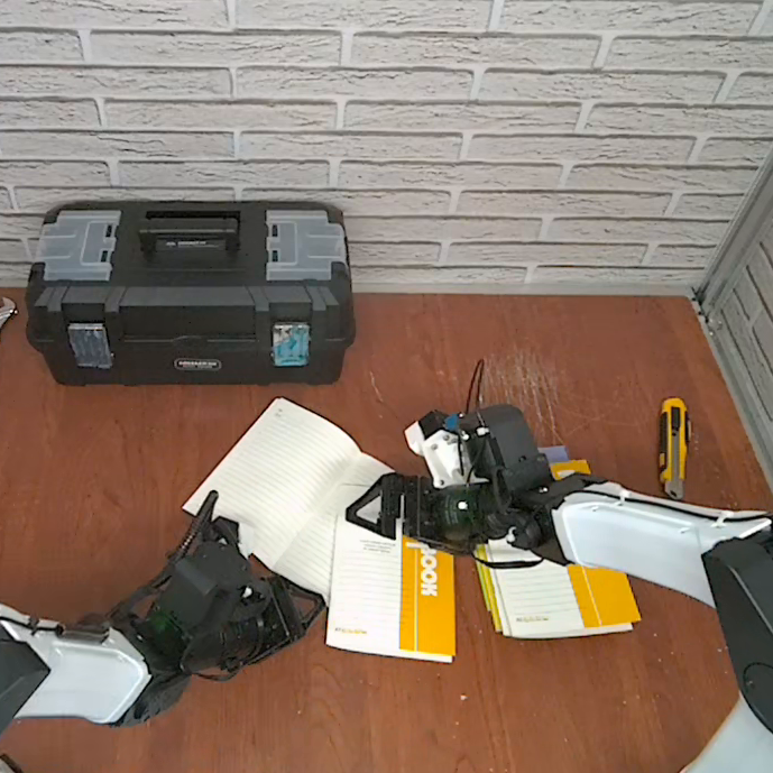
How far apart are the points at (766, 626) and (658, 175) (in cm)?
80.0
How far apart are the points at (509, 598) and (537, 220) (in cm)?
56.6
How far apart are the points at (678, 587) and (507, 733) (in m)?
0.343
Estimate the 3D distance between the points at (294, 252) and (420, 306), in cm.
27.5
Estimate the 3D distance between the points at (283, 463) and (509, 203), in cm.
50.3
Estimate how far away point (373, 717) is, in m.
0.847
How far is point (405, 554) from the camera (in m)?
0.944
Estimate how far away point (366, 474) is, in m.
1.012
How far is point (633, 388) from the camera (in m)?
1.118
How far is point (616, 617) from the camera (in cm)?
86.9
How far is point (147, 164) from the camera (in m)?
1.109
